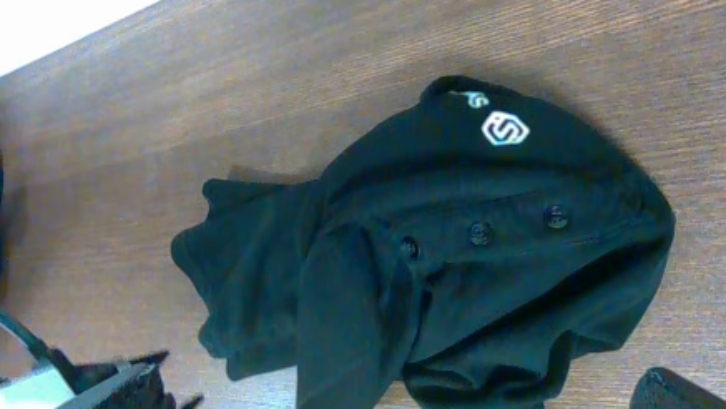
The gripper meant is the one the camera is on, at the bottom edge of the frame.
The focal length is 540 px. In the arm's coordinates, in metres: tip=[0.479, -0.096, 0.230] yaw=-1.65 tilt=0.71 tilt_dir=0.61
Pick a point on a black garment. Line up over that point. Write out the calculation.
Black garment: at (449, 266)
Going straight down, the gripper lands at: (596, 300)
Gap right in the image ≈ -0.076 m
Gap up in the image ≈ 0.016 m
Image right, in the arm's axes = (cos(yaw), sin(yaw)) = (cos(-1.65), sin(-1.65)) = (-0.079, -0.997)
Image up, in the arm's axes = (-sin(yaw), cos(yaw)) = (0.997, -0.079)
Move = gap right × image right + gap up × image up = -0.076 × (-0.079, -0.997) + 0.016 × (0.997, -0.079) = (0.022, 0.075) m
Target = tip + move = (0.479, -0.096) + (0.022, 0.075) = (0.501, -0.021) m
Length of the move = √(0.022² + 0.075²) = 0.078 m
Lined up to begin with (within 0.02 m)? 0.078 ≥ 0.02, so no
